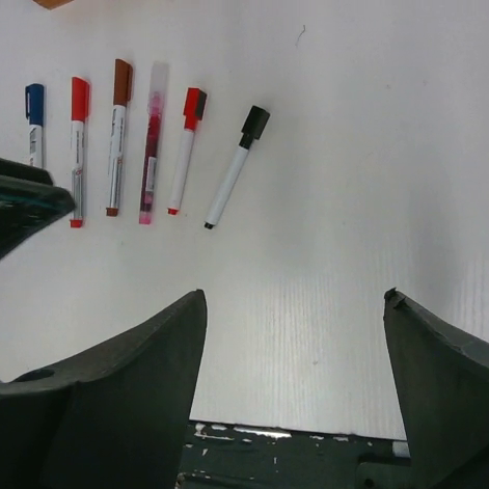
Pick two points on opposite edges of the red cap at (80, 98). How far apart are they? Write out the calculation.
Real size: about 3.8 cm
Edge pixels: (80, 79), (80, 120)
Size in pixels = 120 - 79 = 41 px
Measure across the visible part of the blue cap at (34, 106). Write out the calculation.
Real size: about 4.0 cm
Edge pixels: (34, 83), (34, 124)
Size in pixels = 124 - 83 = 41 px
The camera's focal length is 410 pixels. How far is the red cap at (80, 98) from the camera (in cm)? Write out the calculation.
Depth = focal length * real size / size in pixels = 410 * 3.8 / 41 = 38.0 cm
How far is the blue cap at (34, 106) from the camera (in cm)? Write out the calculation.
Depth = focal length * real size / size in pixels = 410 * 4.0 / 41 = 40.0 cm
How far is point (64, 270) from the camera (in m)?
0.38
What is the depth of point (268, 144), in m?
0.32
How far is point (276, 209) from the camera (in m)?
0.32
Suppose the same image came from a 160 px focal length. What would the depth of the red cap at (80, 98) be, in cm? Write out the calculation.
Depth = focal length * real size / size in pixels = 160 * 3.8 / 41 = 14.8 cm
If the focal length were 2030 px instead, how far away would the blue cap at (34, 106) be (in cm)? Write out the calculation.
Depth = focal length * real size / size in pixels = 2030 * 4.0 / 41 = 198.0 cm
